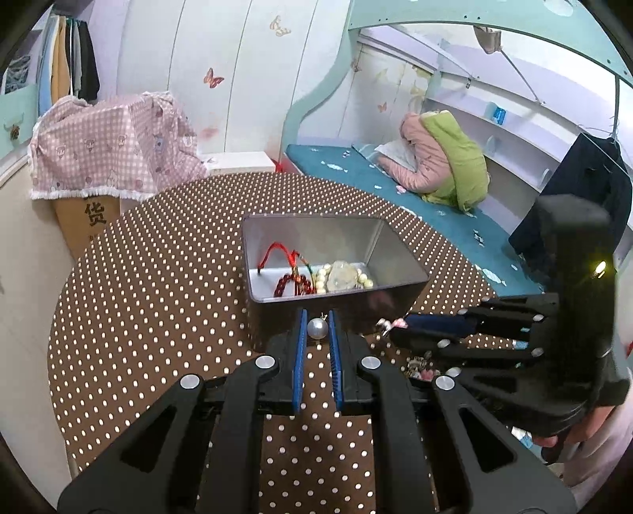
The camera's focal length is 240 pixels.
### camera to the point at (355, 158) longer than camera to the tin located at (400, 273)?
Yes

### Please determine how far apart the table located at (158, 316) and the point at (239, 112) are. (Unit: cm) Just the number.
148.3

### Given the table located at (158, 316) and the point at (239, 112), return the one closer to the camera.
table located at (158, 316)

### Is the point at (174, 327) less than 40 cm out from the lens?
Yes

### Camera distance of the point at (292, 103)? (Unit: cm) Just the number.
135.8

